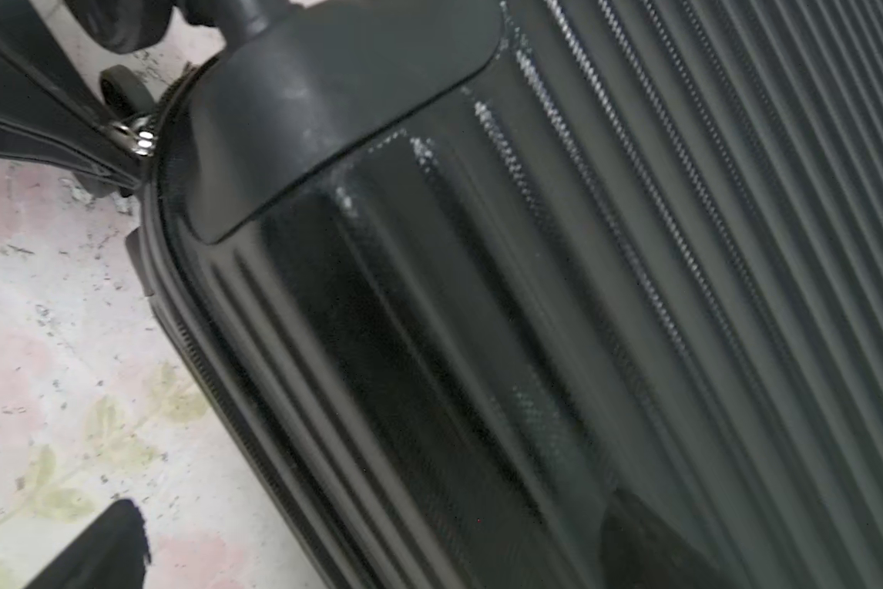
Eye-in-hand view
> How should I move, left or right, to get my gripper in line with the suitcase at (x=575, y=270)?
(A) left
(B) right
(B) right
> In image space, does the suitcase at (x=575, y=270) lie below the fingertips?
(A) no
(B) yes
(A) no
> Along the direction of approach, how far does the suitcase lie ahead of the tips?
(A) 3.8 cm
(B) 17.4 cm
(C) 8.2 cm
(A) 3.8 cm
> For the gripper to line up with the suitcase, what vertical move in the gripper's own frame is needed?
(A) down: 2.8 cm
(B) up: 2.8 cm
(B) up: 2.8 cm
